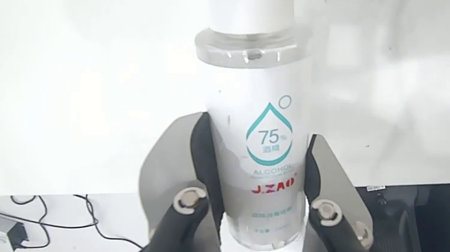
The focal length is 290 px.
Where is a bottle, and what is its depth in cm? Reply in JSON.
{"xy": [252, 48], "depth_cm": 8.7}
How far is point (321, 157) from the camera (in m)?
0.117
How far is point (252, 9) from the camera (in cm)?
8.5
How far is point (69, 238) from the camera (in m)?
1.201
